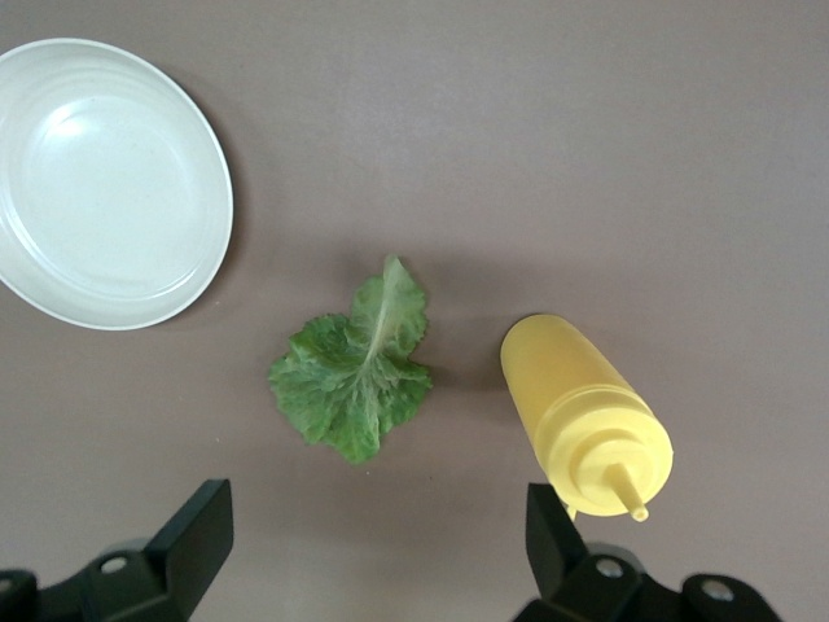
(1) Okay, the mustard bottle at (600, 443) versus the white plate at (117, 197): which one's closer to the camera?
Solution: The mustard bottle.
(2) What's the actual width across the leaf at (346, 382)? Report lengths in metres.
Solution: Approx. 0.140 m.
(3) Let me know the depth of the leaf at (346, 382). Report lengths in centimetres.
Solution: Approx. 39.3 cm.
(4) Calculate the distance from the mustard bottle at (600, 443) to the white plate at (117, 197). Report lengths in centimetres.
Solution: Approx. 36.7 cm.
